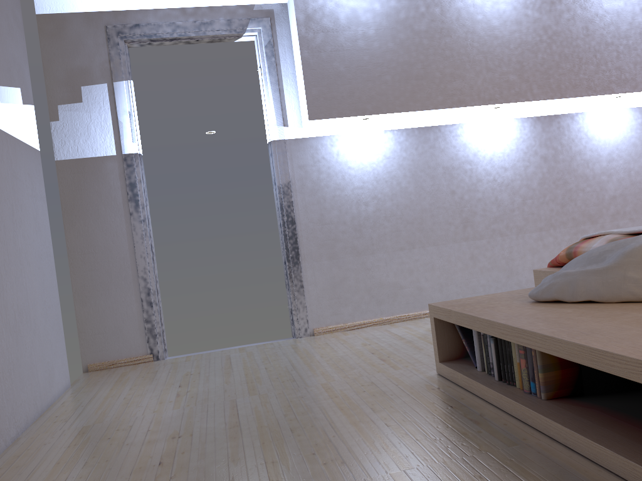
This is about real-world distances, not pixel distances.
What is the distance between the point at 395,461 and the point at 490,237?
2.63 meters

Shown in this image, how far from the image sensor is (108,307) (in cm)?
344

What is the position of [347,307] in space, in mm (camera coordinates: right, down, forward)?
(178, 447, 3721)

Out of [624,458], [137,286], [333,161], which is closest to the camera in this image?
[624,458]

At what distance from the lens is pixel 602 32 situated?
12.7ft

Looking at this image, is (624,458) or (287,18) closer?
(624,458)

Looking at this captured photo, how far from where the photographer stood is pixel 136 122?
3510 mm

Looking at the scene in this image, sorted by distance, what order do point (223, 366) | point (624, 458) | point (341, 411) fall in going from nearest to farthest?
point (624, 458)
point (341, 411)
point (223, 366)

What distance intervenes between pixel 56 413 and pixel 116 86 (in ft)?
6.47

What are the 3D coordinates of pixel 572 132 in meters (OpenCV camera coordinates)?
(1.83, -0.79, 4.05)

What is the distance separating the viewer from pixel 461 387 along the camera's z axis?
2.16m

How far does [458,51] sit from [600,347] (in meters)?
2.76

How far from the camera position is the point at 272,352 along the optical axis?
10.8 ft

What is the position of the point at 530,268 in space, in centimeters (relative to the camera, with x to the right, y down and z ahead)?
(149, 20, 397)

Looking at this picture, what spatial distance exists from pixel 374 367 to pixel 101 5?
108 inches

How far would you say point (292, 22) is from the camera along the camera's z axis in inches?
141

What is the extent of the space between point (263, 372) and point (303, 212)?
4.02 ft

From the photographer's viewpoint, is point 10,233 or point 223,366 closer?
point 10,233

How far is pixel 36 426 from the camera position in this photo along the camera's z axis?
237 centimetres

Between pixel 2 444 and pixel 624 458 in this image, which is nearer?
pixel 624 458

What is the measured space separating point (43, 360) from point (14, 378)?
1.29 ft

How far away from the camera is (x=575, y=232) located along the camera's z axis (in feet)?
13.3

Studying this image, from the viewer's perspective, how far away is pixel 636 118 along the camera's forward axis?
4152 mm
